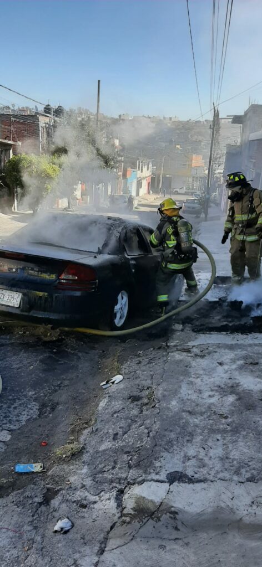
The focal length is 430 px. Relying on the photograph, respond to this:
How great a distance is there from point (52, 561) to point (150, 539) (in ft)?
1.53

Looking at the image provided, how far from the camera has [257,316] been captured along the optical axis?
5.30 m

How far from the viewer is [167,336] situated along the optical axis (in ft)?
15.4

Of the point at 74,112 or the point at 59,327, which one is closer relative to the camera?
the point at 59,327

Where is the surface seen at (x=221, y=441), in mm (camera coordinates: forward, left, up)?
(2748, -585, -1021)

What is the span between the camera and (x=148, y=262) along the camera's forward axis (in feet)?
17.8

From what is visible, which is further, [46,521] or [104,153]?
[104,153]

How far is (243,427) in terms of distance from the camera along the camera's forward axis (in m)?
2.88

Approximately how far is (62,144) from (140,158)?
35.9 metres

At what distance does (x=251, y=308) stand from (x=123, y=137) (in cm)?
3374

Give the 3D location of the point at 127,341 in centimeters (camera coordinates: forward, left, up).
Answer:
(466, 4, -63)

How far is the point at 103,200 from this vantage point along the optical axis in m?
37.0

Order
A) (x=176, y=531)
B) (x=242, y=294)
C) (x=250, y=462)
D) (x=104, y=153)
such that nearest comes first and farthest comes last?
(x=176, y=531), (x=250, y=462), (x=242, y=294), (x=104, y=153)

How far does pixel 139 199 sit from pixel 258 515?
5361 centimetres

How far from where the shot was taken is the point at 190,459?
2.59 metres

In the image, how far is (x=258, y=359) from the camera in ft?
12.9

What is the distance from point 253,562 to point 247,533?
0.55 feet

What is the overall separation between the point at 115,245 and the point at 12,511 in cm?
308

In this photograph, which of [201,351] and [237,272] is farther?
[237,272]

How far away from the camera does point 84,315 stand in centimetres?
416

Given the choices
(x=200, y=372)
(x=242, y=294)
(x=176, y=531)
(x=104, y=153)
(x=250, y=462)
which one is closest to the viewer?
(x=176, y=531)

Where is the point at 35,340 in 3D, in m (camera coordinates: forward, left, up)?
(4.47, 1.00, -0.60)

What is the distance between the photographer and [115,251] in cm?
477
